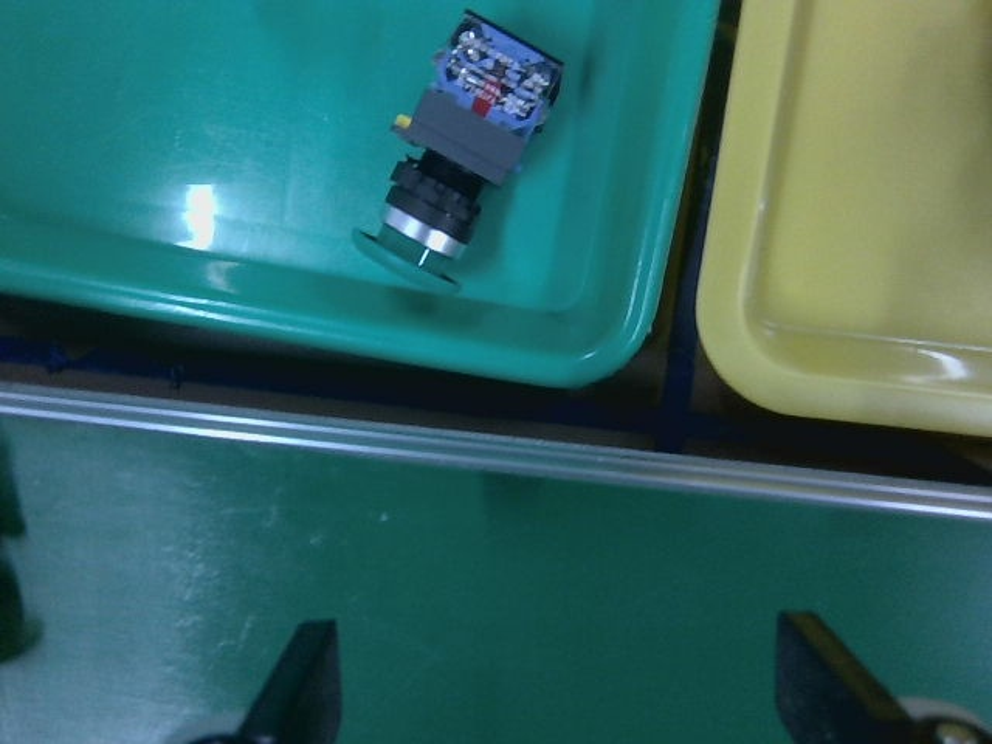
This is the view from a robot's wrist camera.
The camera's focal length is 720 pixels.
Query: Should you shift left or right to be lined up with the yellow tray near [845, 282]? Use a full sentence.
Result: To line up with the yellow tray, the gripper must shift right.
Query: Forward distance along the gripper's pointing direction, fingertips to the yellow tray? Use a full sentence.
Result: The fingertips would draw level with the yellow tray after a forward move of 0.093 metres.
Query: How much up or down, in end-effector terms, separates the jaws' aim from the yellow tray? Use a full sentence.
Result: In the wrist view, the vertical jog that puts the tool tip in line with the yellow tray is 0.078 metres up.
